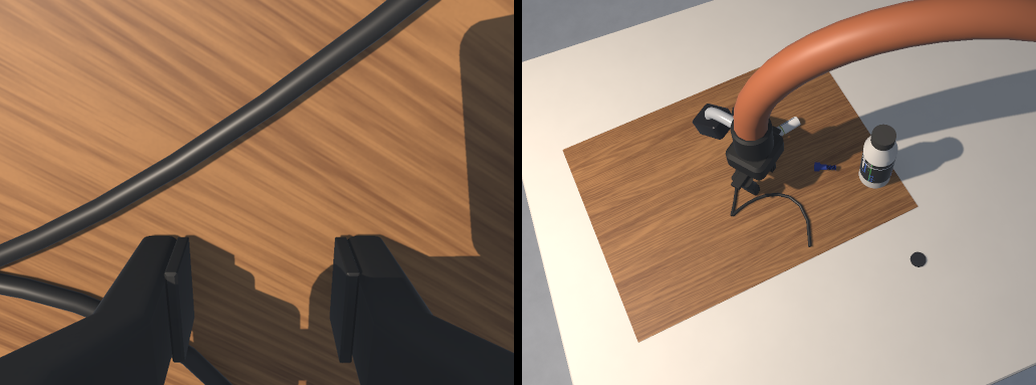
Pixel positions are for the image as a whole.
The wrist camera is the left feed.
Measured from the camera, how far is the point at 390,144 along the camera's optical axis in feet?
0.29

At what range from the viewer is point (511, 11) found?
0.257 ft

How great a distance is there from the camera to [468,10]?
0.256 ft

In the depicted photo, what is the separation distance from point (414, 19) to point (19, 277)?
96 mm

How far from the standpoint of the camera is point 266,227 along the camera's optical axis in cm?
9.5

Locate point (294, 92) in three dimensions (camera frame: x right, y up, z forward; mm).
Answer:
(7, 18, 79)

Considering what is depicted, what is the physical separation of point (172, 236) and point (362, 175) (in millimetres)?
42

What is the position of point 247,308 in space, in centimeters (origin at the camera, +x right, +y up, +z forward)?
(-0.2, -2.7, 10.3)

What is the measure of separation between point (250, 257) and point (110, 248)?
0.100 ft

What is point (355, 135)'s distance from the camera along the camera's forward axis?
0.09 metres

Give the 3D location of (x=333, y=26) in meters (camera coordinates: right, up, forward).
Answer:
(0.014, 0.029, 0.079)

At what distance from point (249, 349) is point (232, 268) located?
0.077 ft

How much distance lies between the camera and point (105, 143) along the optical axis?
87 mm

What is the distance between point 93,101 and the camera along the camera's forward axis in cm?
8.4

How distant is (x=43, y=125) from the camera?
0.281 ft

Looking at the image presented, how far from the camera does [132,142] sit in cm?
8.7
